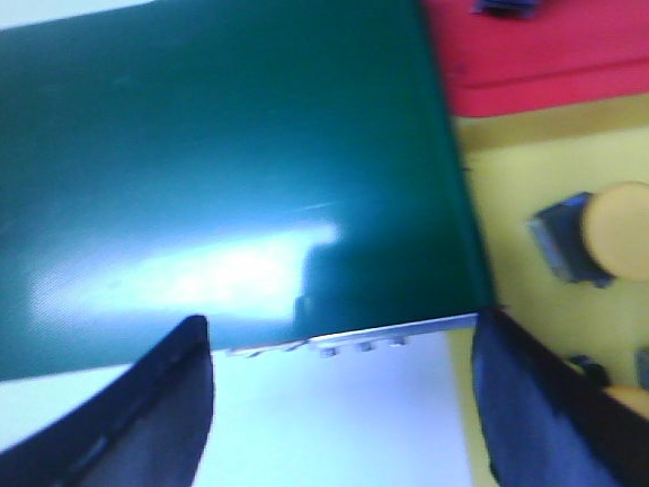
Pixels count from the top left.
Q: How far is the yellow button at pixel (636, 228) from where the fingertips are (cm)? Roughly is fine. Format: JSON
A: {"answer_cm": 14}
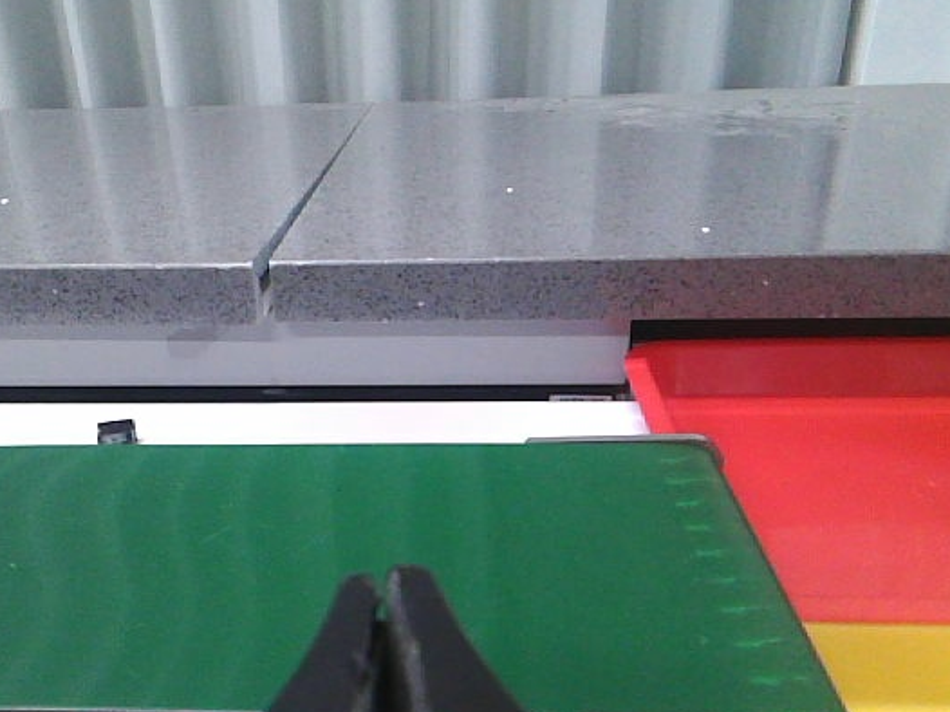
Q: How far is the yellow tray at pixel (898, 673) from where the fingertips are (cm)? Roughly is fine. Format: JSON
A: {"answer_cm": 29}
